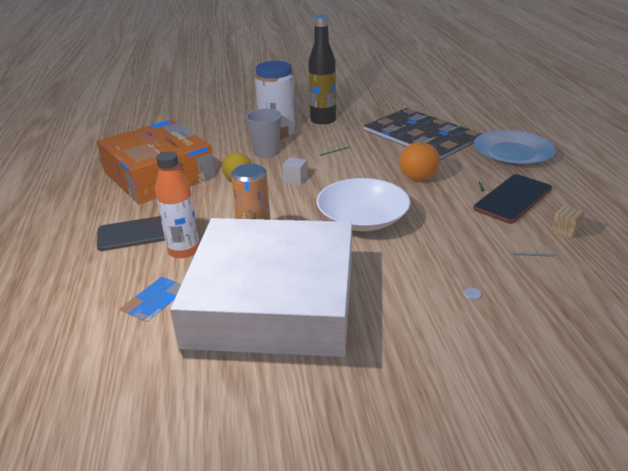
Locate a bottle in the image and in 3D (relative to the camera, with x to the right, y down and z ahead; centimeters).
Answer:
(322, 75), at (1.8, -34.9, 127.6)

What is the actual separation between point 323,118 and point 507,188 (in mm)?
466

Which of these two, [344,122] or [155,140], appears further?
[344,122]

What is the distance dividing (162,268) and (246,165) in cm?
20.4

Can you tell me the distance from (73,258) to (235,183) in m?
0.295

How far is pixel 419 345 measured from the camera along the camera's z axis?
0.743 m

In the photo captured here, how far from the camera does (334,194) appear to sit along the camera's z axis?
102.7 cm

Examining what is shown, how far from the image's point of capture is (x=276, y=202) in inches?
41.37

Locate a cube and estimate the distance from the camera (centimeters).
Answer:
(567,221), 92.5 centimeters

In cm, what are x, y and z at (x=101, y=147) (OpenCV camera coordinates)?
(-40.6, -16.9, 111.7)

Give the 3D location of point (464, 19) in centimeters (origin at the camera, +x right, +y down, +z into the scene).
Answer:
(53.9, -77.5, 209.4)

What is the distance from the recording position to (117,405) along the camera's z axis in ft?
2.219

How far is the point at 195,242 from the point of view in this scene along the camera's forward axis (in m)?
0.918

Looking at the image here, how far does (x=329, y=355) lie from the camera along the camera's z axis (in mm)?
731

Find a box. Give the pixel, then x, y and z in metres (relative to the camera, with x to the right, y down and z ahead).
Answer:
[140,160], at (-0.313, -0.135, 1.051)

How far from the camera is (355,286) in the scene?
845mm

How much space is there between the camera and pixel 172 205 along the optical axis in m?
0.863

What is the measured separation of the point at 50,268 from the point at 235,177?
1.069 ft

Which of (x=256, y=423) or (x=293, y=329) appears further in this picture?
(x=293, y=329)

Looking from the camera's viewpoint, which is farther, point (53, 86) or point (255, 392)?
point (53, 86)
